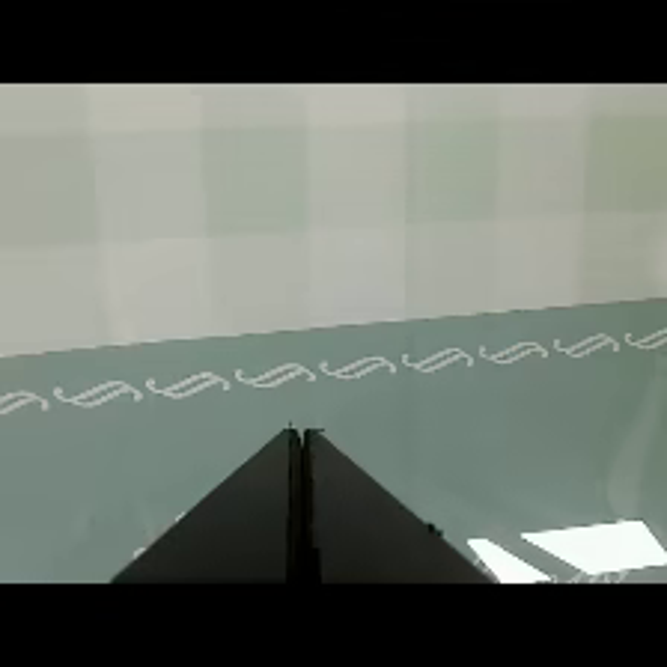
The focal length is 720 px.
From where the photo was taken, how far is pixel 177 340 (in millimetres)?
281

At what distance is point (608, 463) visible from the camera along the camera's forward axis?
0.336 meters

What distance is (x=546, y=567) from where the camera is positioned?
1.123ft

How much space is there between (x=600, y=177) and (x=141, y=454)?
22.4 centimetres

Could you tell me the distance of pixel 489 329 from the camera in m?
0.308

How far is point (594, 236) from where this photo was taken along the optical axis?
30.9 centimetres

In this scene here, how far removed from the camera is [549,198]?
301 mm

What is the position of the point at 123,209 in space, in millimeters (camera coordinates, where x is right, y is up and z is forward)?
(-70, 50, 266)

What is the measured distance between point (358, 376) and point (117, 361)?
3.86 inches

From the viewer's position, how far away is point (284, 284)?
11.23 inches

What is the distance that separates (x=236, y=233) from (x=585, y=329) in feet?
0.525

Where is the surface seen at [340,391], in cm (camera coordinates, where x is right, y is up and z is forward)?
(1.3, -1.9, 30.0)

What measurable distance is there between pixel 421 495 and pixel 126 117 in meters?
0.199

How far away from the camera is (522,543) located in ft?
1.104

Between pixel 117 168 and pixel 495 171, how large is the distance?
15.0cm

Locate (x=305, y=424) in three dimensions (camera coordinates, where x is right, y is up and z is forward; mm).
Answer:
(-2, -33, 300)

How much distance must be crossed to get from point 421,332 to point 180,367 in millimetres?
101

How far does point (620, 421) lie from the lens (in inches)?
13.09
